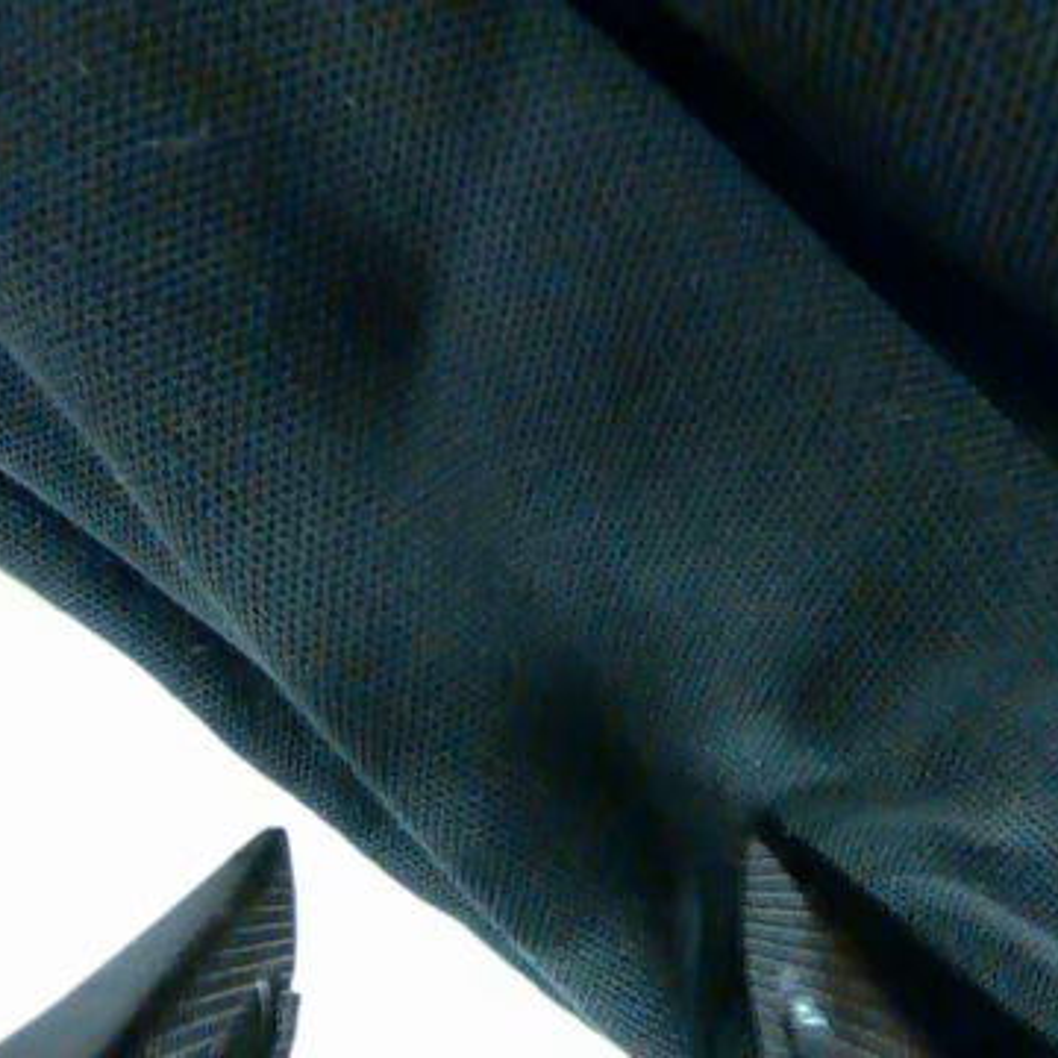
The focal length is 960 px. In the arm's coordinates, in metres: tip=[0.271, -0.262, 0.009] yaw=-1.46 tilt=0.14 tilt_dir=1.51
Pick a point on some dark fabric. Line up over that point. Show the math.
Dark fabric: pixel (712, 415)
Going straight down, the gripper lands at: (545, 855)
Offset right in the picture ≈ 0.013 m
Offset up in the picture ≈ 0.047 m
Picture right, in the arm's axes = (cos(yaw), sin(yaw)) = (cos(-1.46), sin(-1.46)) = (0.111, -0.994)
Picture up, in the arm's axes = (-sin(yaw), cos(yaw)) = (0.994, 0.111)
Move = offset right * picture right + offset up * picture up = 0.013 * (0.111, -0.994) + 0.047 * (0.994, 0.111) = (0.048, -0.008) m
New position = tip + move = (0.271, -0.262) + (0.048, -0.008) = (0.319, -0.270) m
Distance to move = sqrt(0.048^2 + (-0.008)^2) = 0.049 m
Lined up to begin with (within 0.02 m)? 0.049 >= 0.02, so no
